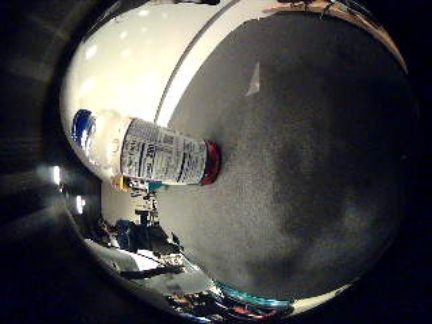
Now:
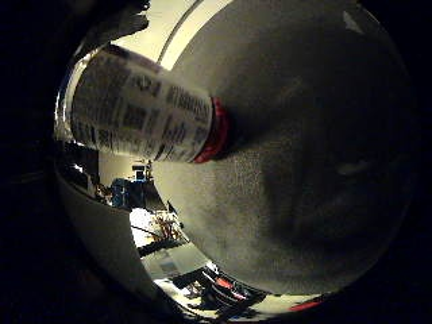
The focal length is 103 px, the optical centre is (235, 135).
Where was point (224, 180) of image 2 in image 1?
[199, 206]
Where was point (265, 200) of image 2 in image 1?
[213, 213]
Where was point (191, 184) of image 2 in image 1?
[185, 214]
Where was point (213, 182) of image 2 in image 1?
[195, 209]
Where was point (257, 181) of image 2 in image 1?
[209, 204]
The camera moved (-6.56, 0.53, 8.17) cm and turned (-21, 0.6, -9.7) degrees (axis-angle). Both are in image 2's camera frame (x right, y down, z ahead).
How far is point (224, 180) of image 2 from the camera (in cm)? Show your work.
Match in image 1: (199, 206)
Lens distortion: too large to triangulate
Estimated depth ~ 8.8 cm
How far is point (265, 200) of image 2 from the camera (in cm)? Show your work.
Match in image 1: (213, 213)
Lens distortion: too large to triangulate
Estimated depth ~ 6.2 cm
